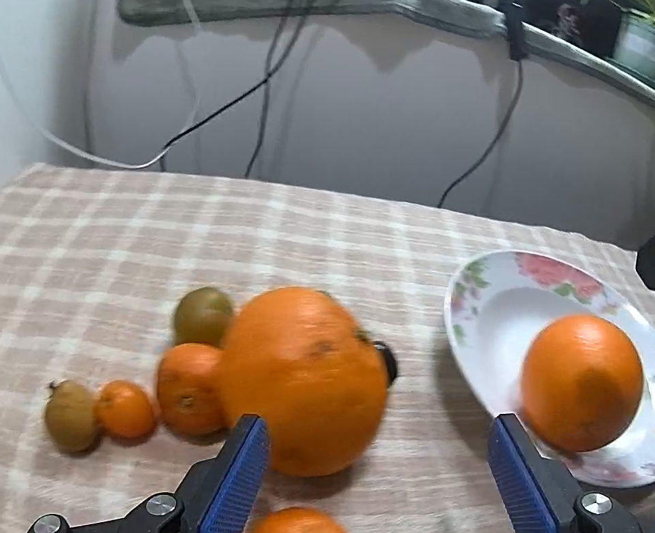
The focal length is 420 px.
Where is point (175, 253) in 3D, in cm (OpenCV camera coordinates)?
(-9.9, -1.0, 26.1)

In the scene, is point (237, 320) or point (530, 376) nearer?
point (237, 320)

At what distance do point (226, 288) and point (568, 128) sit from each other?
0.481 m

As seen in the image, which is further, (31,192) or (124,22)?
(124,22)

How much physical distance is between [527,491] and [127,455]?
0.155 metres

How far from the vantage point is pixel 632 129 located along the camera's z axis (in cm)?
45.5

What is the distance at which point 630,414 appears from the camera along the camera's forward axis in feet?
0.454

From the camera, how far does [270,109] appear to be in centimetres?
47.1

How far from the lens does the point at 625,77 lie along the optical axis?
1.343 feet

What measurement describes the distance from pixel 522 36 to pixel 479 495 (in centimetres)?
45.0

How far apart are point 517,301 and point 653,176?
480mm

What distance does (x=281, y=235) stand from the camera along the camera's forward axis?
0.960 feet

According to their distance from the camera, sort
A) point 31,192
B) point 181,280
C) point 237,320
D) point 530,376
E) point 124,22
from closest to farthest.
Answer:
point 237,320 < point 530,376 < point 181,280 < point 31,192 < point 124,22

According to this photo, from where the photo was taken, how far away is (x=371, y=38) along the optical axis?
41.7 centimetres

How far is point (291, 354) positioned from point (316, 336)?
0.011m

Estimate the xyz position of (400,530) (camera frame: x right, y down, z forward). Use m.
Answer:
(0.027, 0.106, 0.143)

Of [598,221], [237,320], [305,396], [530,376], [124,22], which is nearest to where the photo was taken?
[305,396]

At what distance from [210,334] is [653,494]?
0.262 metres

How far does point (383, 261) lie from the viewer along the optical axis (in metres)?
0.290

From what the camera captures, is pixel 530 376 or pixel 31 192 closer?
pixel 530 376

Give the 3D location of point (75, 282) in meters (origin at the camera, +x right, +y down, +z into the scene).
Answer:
(-0.156, 0.006, 0.225)

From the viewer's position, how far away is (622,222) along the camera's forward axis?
0.555 metres

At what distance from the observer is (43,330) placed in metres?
0.193
